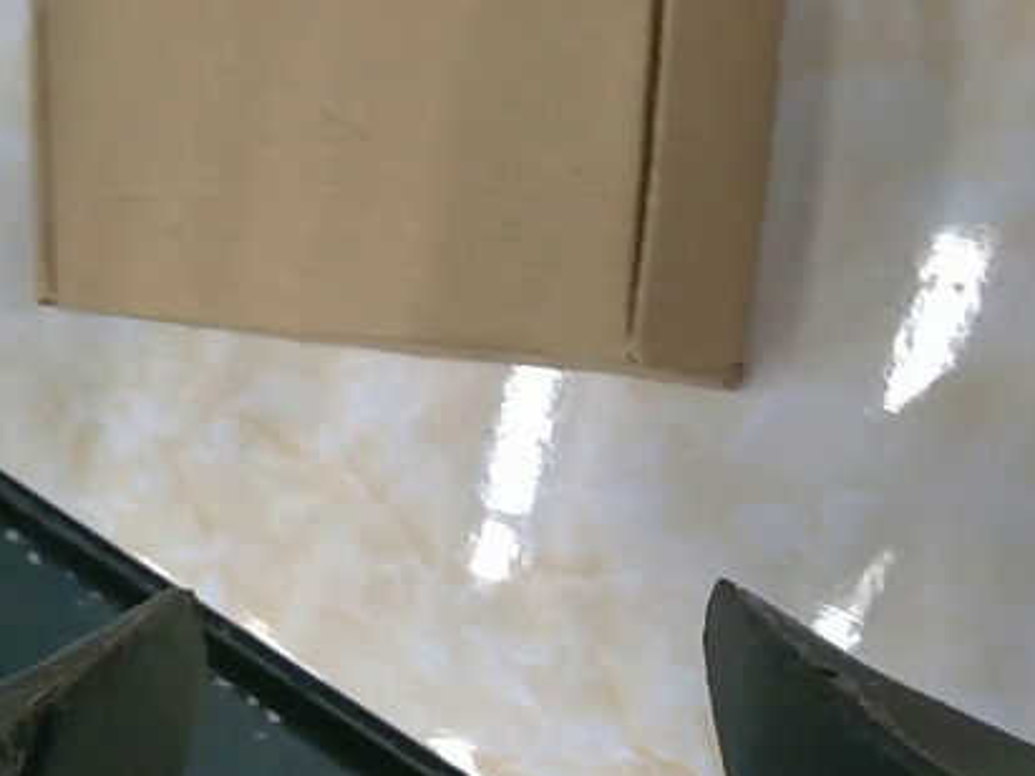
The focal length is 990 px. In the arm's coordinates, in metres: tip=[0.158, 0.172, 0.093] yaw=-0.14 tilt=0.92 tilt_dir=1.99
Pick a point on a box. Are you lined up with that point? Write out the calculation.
Box: at (416, 104)
Spot straight below the gripper: (689, 520)
Gap right in the image ≈ -0.036 m
Gap up in the image ≈ 0.085 m
Image right, in the arm's axes = (cos(yaw), sin(yaw)) = (cos(-0.14), sin(-0.14)) = (0.990, -0.140)
Image up, in the arm's axes = (-sin(yaw), cos(yaw)) = (0.140, 0.990)
Move = gap right × image right + gap up × image up = -0.036 × (0.990, -0.140) + 0.085 × (0.140, 0.990) = (-0.024, 0.089) m
Target = tip + move = (0.158, 0.172) + (-0.024, 0.089) = (0.134, 0.261) m
Length of the move = √((-0.024)² + 0.089²) = 0.092 m
Lined up (within 0.02 m)? 0.092 ≥ 0.02, so no
